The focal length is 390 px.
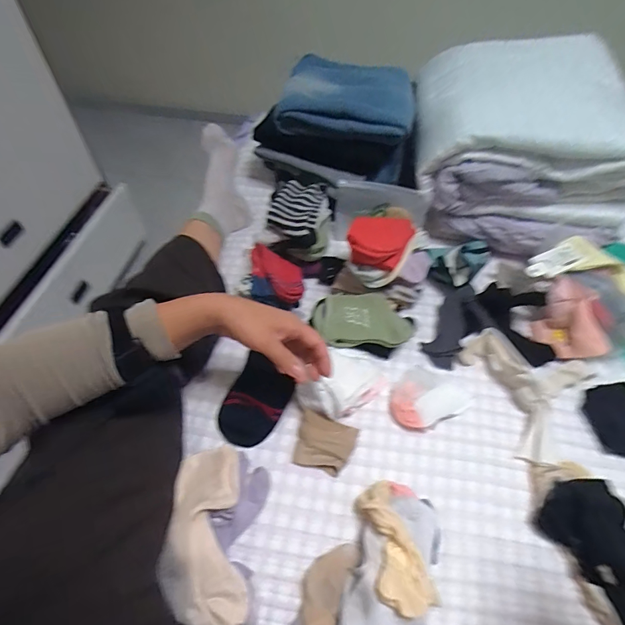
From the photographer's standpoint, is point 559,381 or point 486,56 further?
point 486,56

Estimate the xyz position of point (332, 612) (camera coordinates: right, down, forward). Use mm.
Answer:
(20, 306, 397)

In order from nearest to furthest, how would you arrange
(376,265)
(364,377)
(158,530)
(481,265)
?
(158,530), (364,377), (376,265), (481,265)

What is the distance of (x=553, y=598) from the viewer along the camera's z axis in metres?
0.428

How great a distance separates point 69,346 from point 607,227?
830 mm

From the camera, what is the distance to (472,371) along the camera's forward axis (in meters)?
0.598

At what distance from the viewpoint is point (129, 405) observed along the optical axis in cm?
43.1

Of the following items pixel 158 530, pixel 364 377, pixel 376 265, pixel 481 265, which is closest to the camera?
pixel 158 530

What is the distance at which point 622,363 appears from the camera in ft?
2.002

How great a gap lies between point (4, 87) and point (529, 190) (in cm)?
105.0

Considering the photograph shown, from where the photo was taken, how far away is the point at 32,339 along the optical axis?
369mm

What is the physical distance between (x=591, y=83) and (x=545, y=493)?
2.335 ft

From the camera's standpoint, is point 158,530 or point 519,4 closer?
point 158,530

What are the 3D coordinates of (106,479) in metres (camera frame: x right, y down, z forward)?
(-0.216, 0.175, 0.408)

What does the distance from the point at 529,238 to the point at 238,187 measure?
592 mm

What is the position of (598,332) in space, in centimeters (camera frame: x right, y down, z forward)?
(42.3, 2.9, 57.3)

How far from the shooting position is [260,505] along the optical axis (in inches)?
18.62

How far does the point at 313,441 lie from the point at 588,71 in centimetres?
83.5

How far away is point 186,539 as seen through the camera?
41.5cm

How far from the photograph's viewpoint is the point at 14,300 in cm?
108.8

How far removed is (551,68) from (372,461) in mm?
787

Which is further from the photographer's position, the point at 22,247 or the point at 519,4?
the point at 22,247

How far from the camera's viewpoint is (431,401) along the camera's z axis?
532mm
